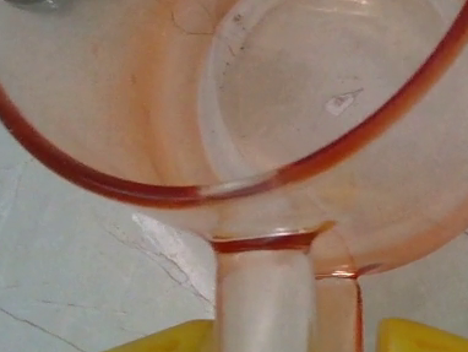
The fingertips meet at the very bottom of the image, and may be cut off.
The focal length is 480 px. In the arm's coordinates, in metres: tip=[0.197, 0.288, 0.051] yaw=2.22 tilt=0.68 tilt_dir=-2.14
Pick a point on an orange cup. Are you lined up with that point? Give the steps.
Orange cup: at (270, 53)
Spot straight below the gripper: (296, 345)
Offset right in the picture ≈ -0.018 m
Offset up in the picture ≈ 0.077 m
Picture right, in the arm's axes = (cos(yaw), sin(yaw)) = (cos(2.22), sin(2.22)) = (-0.605, 0.797)
Picture up, in the arm's axes = (-sin(yaw), cos(yaw)) = (-0.797, -0.605)
Move = offset right * picture right + offset up * picture up = -0.018 * (-0.605, 0.797) + 0.077 * (-0.797, -0.605) = (-0.050, -0.061) m
New position = tip + move = (0.197, 0.288) + (-0.050, -0.061) = (0.147, 0.227) m
Distance to move = sqrt((-0.050)^2 + (-0.061)^2) = 0.079 m
Lined up (within 0.02 m)? 0.079 >= 0.02, so no
